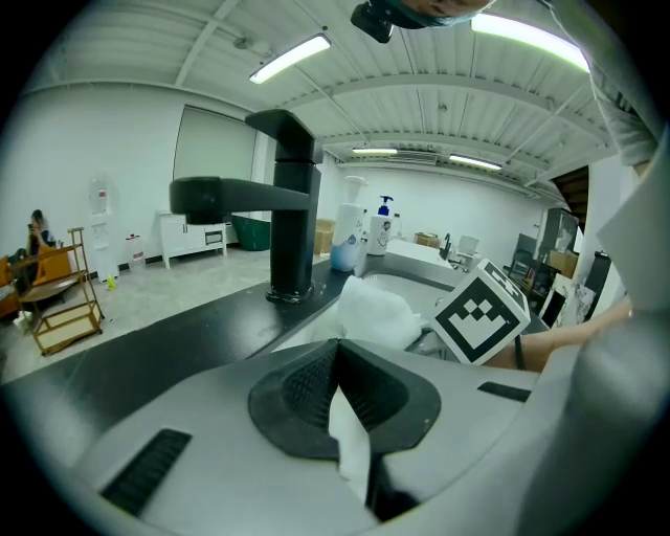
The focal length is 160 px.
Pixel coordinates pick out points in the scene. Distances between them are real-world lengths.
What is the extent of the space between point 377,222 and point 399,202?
16.153 ft

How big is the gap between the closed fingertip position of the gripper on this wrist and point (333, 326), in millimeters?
66

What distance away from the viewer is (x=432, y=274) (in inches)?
14.17

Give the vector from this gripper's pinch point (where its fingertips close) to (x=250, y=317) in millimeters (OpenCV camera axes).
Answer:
(-93, 2, 35)

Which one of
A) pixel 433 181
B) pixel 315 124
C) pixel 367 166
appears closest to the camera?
pixel 315 124

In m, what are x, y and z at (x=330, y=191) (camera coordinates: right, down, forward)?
(-0.164, -2.450, 5.106)

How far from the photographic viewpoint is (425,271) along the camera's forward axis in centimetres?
37.7

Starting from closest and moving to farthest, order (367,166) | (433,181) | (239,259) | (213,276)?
(213,276) < (239,259) < (433,181) < (367,166)

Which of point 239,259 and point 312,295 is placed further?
point 239,259

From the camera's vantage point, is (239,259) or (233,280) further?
(239,259)

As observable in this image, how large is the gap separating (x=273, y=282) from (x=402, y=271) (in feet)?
0.938

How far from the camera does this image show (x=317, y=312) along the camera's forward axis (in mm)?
172

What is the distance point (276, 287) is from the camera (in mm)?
183

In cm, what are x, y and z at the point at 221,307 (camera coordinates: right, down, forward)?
(-12.2, 4.8, 14.7)

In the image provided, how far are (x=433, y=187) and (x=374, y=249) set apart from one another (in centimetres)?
497.4

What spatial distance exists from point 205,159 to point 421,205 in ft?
17.540

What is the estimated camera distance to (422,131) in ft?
8.287

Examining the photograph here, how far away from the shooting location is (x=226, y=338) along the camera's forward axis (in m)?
0.114

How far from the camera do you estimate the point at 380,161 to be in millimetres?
4284

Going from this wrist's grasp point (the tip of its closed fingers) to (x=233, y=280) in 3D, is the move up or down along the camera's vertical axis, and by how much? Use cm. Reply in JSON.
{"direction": "down", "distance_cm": 15.1}

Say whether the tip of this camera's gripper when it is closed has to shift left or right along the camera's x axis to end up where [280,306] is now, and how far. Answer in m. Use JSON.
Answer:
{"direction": "left", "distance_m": 0.070}

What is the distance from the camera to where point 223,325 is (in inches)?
4.98

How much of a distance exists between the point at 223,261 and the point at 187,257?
71.2cm

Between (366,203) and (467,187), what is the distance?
123.48 inches

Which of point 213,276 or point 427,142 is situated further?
point 427,142

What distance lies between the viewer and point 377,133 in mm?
3062

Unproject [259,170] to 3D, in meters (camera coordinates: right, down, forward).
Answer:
(-1.600, -1.966, 2.883)
